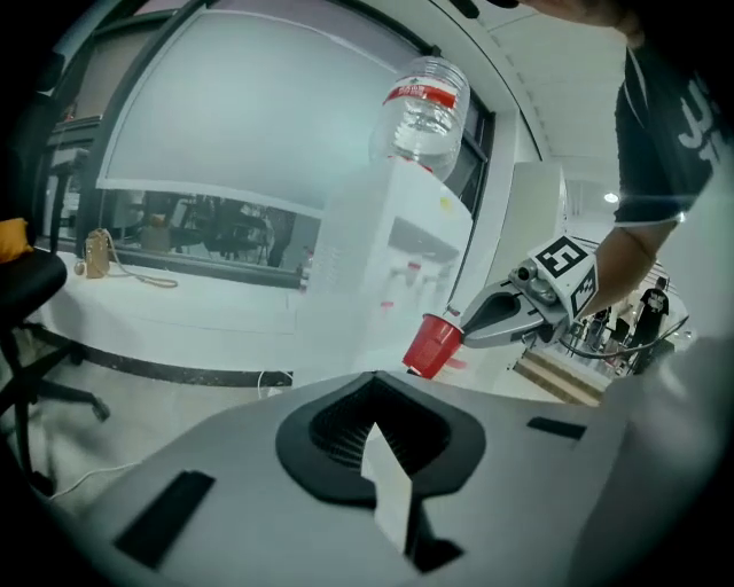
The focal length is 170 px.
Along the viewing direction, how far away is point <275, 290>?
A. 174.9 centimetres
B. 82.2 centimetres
B.
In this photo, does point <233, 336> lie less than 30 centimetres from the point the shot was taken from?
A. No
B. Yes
A.
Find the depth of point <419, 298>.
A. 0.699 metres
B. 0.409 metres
B.
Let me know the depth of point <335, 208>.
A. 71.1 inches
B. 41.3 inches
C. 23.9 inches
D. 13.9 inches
D.
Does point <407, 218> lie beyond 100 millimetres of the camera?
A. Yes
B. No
A.
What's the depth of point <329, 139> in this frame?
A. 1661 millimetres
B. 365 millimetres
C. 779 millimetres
C.
